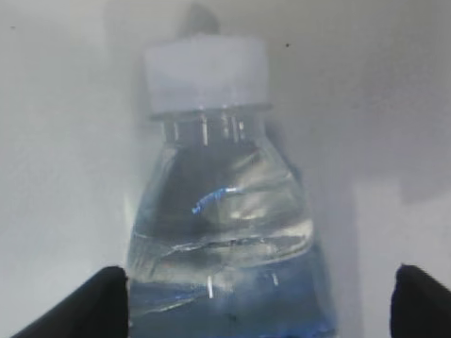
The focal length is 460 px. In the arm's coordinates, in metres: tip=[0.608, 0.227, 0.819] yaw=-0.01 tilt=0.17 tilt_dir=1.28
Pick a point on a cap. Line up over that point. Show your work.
Cap: at (201, 72)
Going straight down, the gripper lands at: (252, 242)
Gap right in the image: about -0.015 m
Gap up in the image: about 0.058 m
Image right, in the arm's axes = (cos(yaw), sin(yaw)) = (cos(-0.01), sin(-0.01)) = (1.000, -0.010)
Image up, in the arm's axes = (-sin(yaw), cos(yaw)) = (0.010, 1.000)
Move = gap right * image right + gap up * image up = -0.015 * (1.000, -0.010) + 0.058 * (0.010, 1.000) = (-0.014, 0.058) m
Goal = tip + move = (0.608, 0.227) + (-0.014, 0.058) = (0.594, 0.285) m
Distance to move = sqrt((-0.014)^2 + 0.058^2) = 0.060 m
Lined up before moving (within 0.02 m)? 0.060 >= 0.02, so no
